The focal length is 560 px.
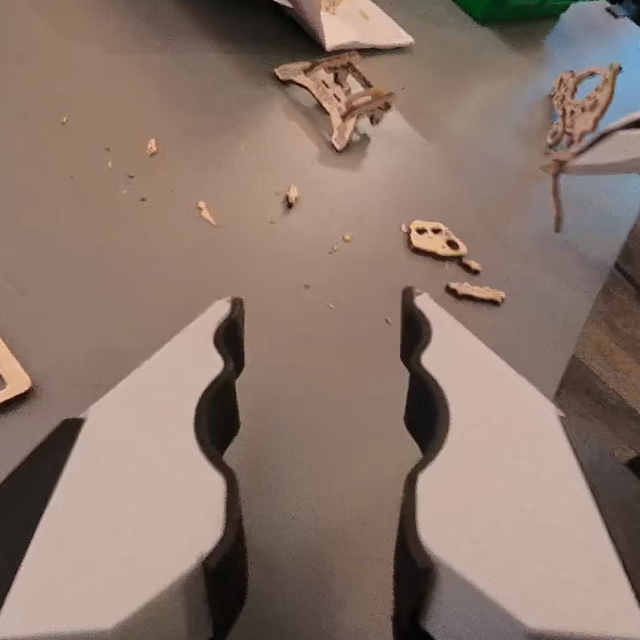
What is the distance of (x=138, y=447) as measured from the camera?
8.6cm

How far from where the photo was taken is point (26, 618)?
0.061m

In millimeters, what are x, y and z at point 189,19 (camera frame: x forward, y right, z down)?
(297, -66, -150)

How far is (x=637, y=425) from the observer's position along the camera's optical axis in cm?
139.4

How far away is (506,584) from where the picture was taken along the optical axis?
6.4cm

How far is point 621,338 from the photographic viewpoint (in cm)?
159.2

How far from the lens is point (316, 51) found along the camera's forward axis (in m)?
0.333

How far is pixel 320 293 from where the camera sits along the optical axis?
0.222 metres

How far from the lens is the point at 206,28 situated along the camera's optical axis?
300mm

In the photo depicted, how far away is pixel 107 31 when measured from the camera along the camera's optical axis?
0.863 feet

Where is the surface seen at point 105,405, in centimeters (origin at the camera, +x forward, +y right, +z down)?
(9.4, -3.6, 1.5)
